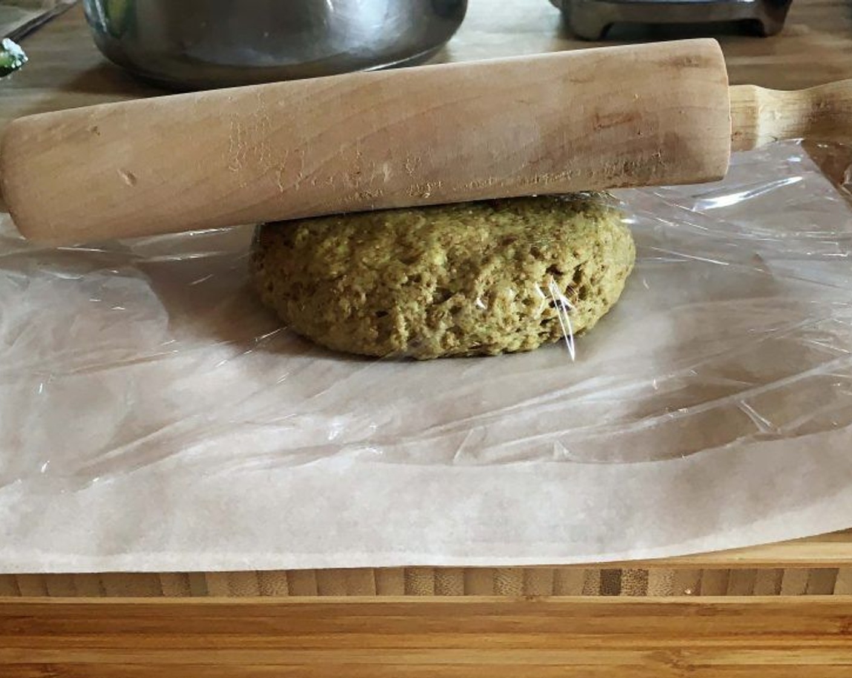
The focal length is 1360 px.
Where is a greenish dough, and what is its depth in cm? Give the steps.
Location: (445, 276)
Edges: (257, 287), (632, 263)
Span in the image = sqrt((632 - 257)**2 + (287 - 263)**2) = 376 px
Actual span ~ 13.3 cm
Distance = focal length * actual span / span in the image = 1360 * 13.3 / 376 = 48.1 cm
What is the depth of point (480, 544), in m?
0.42
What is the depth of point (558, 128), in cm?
45.9
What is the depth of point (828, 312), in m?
0.49
